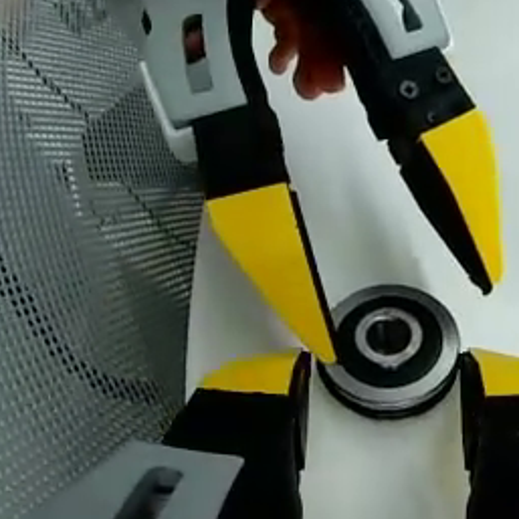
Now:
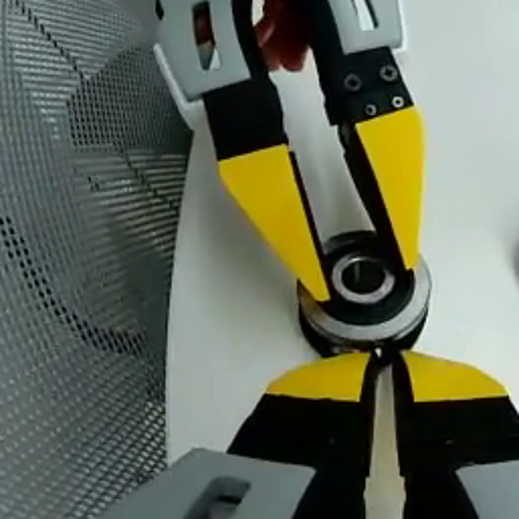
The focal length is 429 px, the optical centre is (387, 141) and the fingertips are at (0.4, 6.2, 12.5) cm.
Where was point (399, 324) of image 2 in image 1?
[430, 382]
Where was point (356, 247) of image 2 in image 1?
[381, 302]
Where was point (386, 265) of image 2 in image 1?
[414, 320]
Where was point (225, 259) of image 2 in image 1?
[231, 313]
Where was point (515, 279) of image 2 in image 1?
out of view
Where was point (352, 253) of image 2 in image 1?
[377, 310]
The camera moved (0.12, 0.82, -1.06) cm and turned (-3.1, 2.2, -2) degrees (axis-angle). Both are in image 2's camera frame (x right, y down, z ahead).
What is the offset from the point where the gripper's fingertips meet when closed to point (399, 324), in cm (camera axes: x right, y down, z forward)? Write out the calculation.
Same point in image 1: (430, 382)
Lens distortion: too large to triangulate
Estimated depth ≈ 11.7 cm
Right of the camera ≈ 0.3 cm
Down from the camera ≈ 5.3 cm
Offset = (right, down, depth) - fingertips = (0.3, 5.3, 11.7) - (0.4, 6.2, 12.5) = (-0.1, -0.9, -0.8) cm
Between the fingers? yes
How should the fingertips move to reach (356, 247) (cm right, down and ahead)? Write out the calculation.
Same point in image 1: (381, 302)
Lens distortion: too large to triangulate
Estimated depth ≈ 13.7 cm
Right of the camera = (x - centre x) * depth / focal length = (356 - 387) * 13.7 / 429 = -1.0 cm
Down from the camera = (y - centre y) * depth / focal length = (247 - 141) * 13.7 / 429 = 3.4 cm
Offset = (right, down, depth) - fingertips = (-1.0, 3.4, 13.7) - (0.4, 6.2, 12.5) = (-1.4, -2.8, 1.2) cm
Between the fingers? no
